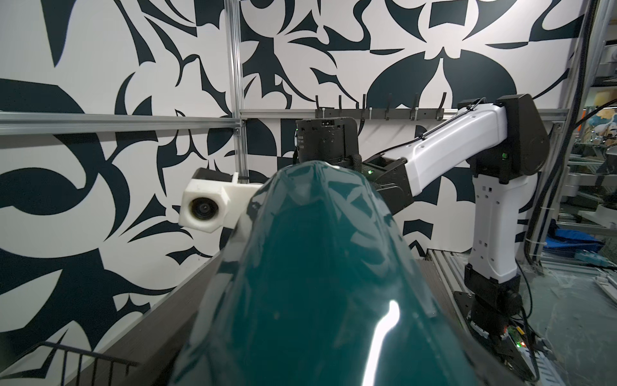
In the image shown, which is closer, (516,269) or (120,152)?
(516,269)

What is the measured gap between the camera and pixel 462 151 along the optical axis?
1.046ft

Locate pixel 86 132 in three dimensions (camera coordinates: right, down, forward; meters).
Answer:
(-0.443, -0.097, 0.416)

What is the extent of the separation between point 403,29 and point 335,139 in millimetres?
646

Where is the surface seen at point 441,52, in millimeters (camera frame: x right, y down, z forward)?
(390, -384, 661)

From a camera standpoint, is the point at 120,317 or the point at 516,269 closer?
the point at 516,269

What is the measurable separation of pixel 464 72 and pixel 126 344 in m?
1.078

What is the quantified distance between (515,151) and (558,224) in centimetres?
80.4

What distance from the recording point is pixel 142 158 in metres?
0.525

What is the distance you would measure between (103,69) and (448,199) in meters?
0.985

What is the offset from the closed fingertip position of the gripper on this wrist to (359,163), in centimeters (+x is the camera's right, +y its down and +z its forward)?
(5.6, -7.7, 17.2)

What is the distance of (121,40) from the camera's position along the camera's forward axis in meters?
0.453

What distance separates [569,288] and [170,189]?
1.179 m

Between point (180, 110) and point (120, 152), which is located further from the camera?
point (180, 110)

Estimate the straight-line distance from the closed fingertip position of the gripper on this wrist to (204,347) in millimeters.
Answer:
46

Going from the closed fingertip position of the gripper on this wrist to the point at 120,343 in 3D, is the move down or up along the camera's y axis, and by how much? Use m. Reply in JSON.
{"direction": "down", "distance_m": 0.255}

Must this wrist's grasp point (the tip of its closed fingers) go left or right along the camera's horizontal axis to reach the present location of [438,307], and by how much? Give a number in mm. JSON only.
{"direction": "right", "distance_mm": 55}

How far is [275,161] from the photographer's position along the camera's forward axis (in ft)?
2.898

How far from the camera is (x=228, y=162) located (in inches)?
34.13

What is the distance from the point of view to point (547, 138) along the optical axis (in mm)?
341

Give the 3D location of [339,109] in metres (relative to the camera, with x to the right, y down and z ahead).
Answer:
(0.088, -0.253, 0.760)

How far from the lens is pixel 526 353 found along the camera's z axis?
441mm

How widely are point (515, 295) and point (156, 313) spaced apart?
78.8 cm

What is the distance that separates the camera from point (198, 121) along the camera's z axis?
25.82 inches

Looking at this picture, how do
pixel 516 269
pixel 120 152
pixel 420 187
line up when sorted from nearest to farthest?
pixel 420 187 → pixel 516 269 → pixel 120 152

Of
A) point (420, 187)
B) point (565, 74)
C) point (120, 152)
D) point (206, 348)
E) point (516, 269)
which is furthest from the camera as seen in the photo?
point (565, 74)

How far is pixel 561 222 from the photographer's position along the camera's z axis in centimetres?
82.2
